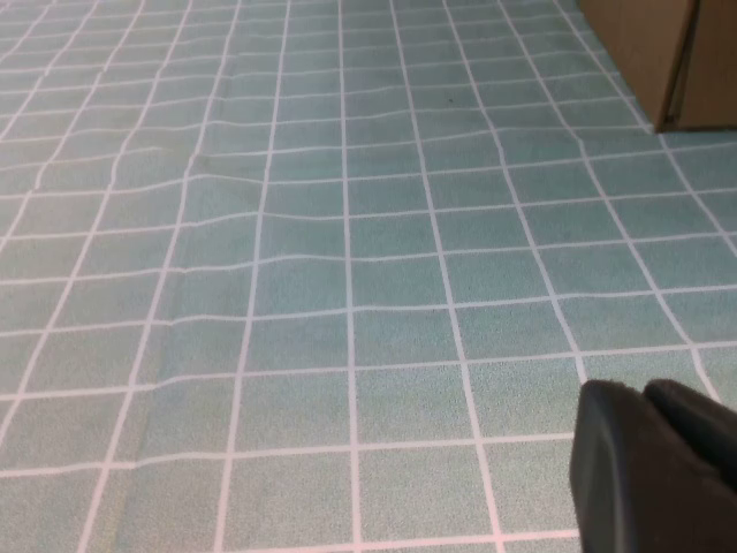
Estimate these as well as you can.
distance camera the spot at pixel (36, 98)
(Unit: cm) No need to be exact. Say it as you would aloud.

fifty-two centimetres

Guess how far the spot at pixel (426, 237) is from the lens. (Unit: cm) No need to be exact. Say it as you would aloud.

thirty-six centimetres

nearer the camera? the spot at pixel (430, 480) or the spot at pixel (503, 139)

the spot at pixel (430, 480)

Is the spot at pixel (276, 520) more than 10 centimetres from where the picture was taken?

yes

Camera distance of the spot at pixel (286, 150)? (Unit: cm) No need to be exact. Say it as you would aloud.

forty-four centimetres

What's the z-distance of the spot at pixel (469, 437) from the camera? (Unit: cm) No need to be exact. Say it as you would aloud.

twenty-seven centimetres

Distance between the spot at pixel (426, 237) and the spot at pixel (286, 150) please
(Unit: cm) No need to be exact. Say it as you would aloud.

thirteen centimetres

